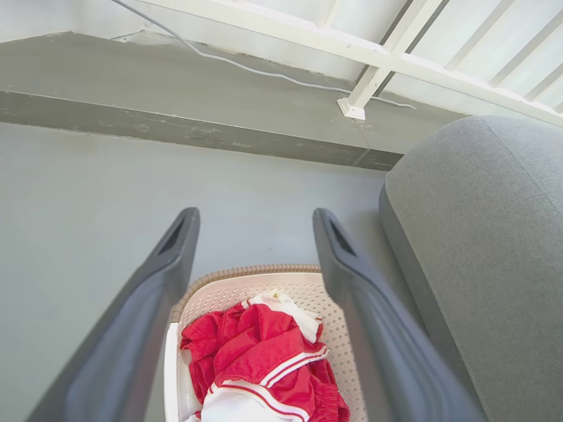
Checking: how far is the spot at (536, 308) from my camera right now? Round it.
~0.40 meters
Say whether the spot at (215, 133) sits closer to the lens than the spot at (10, 315) does. Reply YES or NO.
NO
What's nearer the camera in this picture, the spot at (302, 383) or the spot at (431, 173)?
The spot at (302, 383)
What's the depth of the spot at (30, 100) in this frame? Round it.
~0.45 meters
What's the z-distance of the spot at (284, 368) from the camera? Round it.
~0.37 meters
Compute the norm of the vector from the spot at (284, 368) to the spot at (30, 100). Round it.
~0.61 meters
